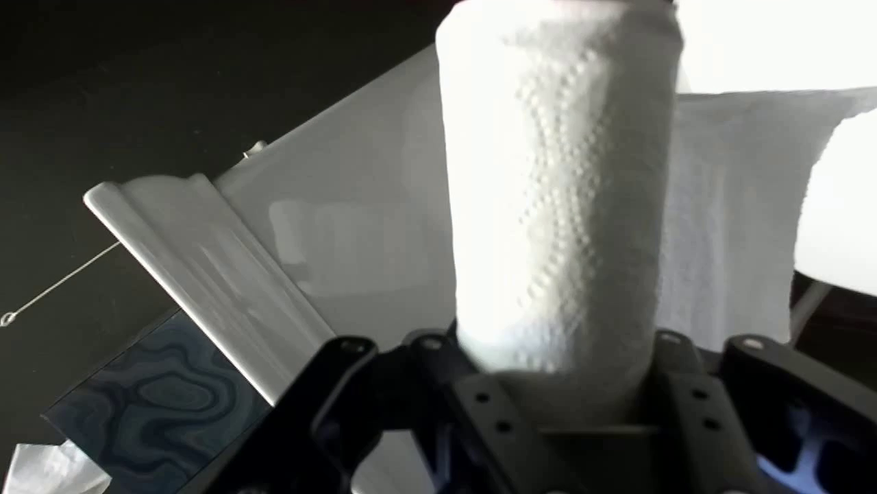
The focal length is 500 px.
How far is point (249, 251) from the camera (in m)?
0.35
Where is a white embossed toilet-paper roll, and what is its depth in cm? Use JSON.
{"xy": [558, 67], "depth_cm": 10.4}
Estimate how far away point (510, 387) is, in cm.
12.0
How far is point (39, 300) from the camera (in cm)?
47.7
